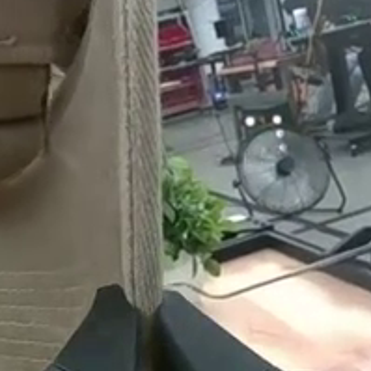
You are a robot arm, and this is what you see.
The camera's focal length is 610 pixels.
Is the surface at 328,286 set back farther from the camera than the surface at 10,269? Reply YES or NO.
YES
What depth does the camera see the surface at 23,362 at? Answer in a sentence.
Seen from the camera, the surface at 23,362 lies at a depth of 0.153 m.
Checking: how far is the surface at 10,269 from the surface at 327,70? Answer in a sentence.
Between the surface at 10,269 and the surface at 327,70, the distance is 4.897 m.
Measure the surface at 328,286 to the surface at 23,362, straight line. Answer in a sentence.
The estimated distance from the surface at 23,362 to the surface at 328,286 is 0.548 m.
I want to know how far the surface at 278,58 is from the camera. Tell me briefly.
The depth of the surface at 278,58 is 4.798 m.
hey which is further back, the surface at 26,295 or the surface at 286,183
Answer in a sentence.
Of the pair the surface at 26,295 and the surface at 286,183, the one farther out is the surface at 286,183.
Give me the depth of the surface at 327,70. Answer in a sentence.
From the viewpoint of this photo, the surface at 327,70 is 4.848 m away.
